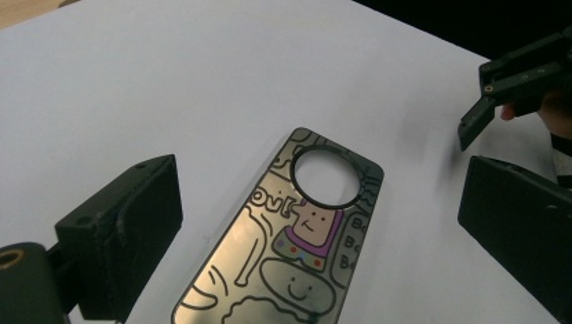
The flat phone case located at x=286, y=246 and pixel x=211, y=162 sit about 8.4 cm from each other.
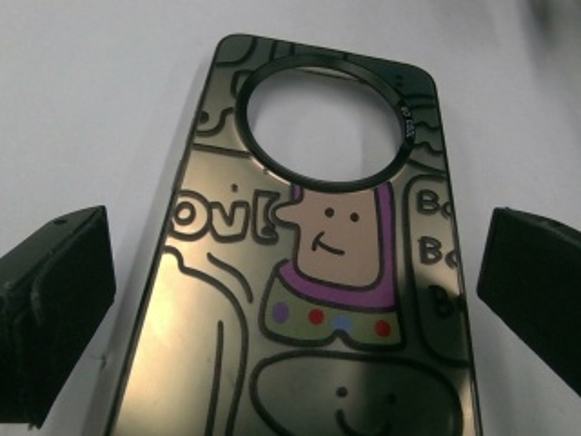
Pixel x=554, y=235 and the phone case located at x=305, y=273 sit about 5.1 cm from each other.
